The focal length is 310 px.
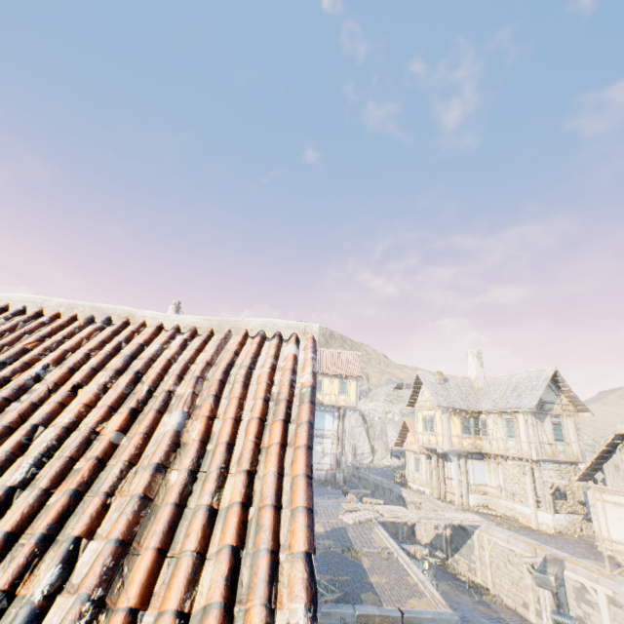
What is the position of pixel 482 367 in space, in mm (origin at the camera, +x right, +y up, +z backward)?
(15090, -4886, -27672)

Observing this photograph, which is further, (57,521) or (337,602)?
(337,602)

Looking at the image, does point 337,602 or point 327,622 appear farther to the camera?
point 337,602

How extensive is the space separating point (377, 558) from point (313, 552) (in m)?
14.8

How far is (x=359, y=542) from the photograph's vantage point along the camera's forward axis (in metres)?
14.5

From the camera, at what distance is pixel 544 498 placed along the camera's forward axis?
1939 cm

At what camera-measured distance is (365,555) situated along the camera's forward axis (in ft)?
43.3

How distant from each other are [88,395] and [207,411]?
0.90 meters

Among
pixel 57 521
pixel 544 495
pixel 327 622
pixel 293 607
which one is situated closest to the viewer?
pixel 293 607

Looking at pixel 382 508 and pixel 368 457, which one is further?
pixel 368 457

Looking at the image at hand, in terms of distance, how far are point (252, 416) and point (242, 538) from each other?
831mm

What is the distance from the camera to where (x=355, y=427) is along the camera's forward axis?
2571 inches

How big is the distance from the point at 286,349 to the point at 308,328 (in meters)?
0.43

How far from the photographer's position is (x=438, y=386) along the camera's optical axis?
2598cm

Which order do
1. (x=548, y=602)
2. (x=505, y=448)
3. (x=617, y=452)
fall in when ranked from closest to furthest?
(x=548, y=602), (x=617, y=452), (x=505, y=448)

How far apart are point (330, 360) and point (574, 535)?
2183cm

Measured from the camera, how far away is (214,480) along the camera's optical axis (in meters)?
1.84

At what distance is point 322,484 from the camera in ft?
90.5

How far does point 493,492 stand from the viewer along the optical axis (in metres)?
23.1

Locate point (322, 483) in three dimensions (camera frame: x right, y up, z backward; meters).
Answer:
(0.91, -15.14, -27.61)

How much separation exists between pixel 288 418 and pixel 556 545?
22.3 metres

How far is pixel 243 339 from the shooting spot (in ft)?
10.9

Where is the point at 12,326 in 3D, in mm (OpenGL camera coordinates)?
(-2956, -139, -3076)
